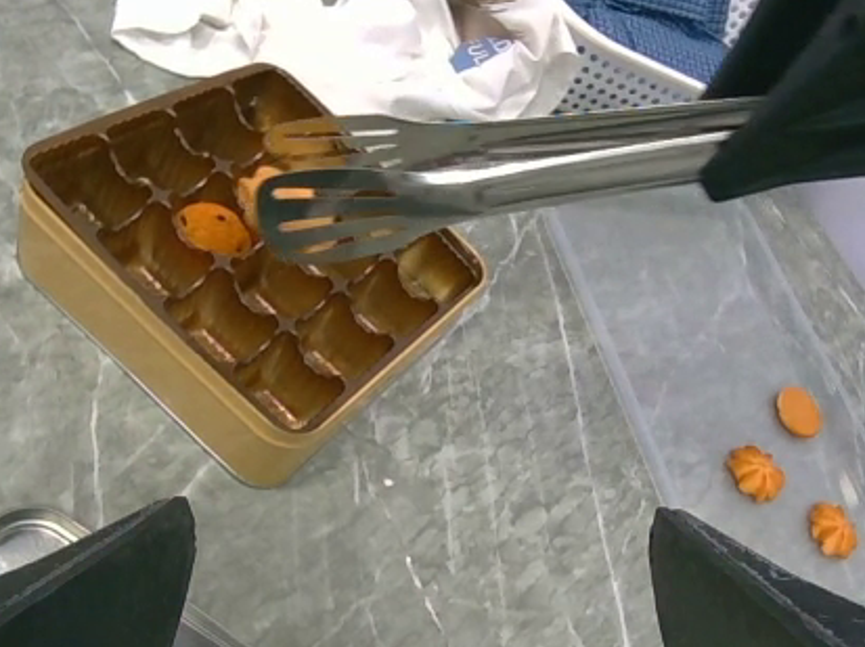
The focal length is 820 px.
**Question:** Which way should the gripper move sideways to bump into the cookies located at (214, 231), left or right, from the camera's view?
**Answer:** Left.

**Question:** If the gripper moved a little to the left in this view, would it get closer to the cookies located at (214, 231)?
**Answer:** Yes.

